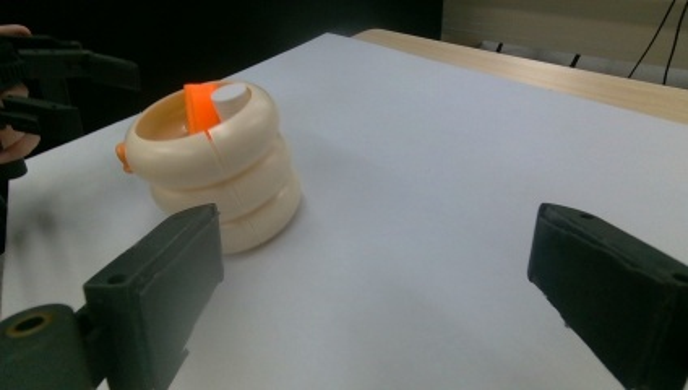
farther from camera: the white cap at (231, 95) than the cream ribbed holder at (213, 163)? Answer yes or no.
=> Yes
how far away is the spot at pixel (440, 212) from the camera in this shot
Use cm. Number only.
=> 26.0
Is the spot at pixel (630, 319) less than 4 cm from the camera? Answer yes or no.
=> No
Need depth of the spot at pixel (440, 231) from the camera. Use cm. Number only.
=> 24.6
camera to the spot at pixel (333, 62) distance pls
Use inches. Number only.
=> 20.1
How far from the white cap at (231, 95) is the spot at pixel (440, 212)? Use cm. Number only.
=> 16.9
